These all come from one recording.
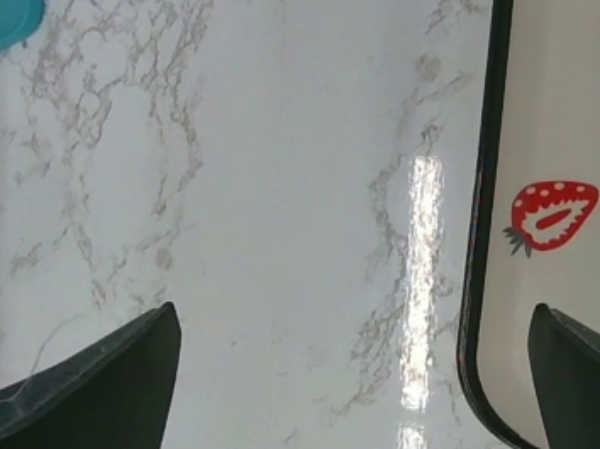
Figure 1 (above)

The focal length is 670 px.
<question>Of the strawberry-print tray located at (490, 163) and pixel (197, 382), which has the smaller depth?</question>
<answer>the strawberry-print tray located at (490, 163)</answer>
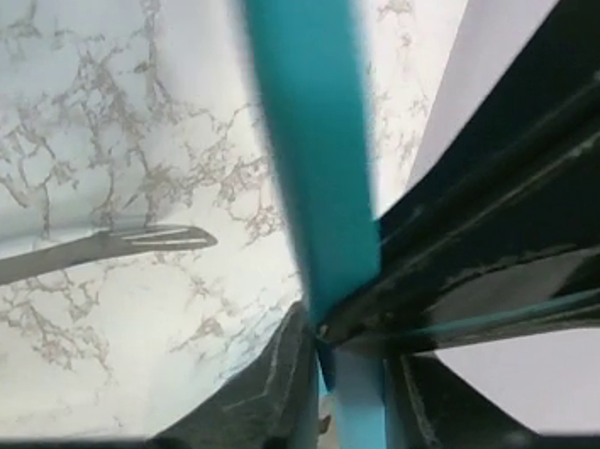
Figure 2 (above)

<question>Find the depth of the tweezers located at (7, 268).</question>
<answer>295 millimeters</answer>
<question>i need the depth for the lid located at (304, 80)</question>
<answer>81 millimeters</answer>
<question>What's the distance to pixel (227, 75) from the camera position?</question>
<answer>385 millimeters</answer>
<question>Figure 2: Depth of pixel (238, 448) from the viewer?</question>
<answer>73 millimeters</answer>
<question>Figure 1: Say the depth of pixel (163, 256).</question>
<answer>406 millimeters</answer>
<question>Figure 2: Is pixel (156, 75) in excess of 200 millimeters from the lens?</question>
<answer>yes</answer>
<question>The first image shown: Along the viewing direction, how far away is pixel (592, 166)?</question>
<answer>275 millimeters</answer>
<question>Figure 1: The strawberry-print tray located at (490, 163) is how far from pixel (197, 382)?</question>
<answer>221 millimeters</answer>
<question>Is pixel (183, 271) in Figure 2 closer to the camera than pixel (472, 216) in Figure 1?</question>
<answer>no</answer>
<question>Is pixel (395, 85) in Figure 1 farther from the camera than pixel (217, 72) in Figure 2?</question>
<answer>no</answer>
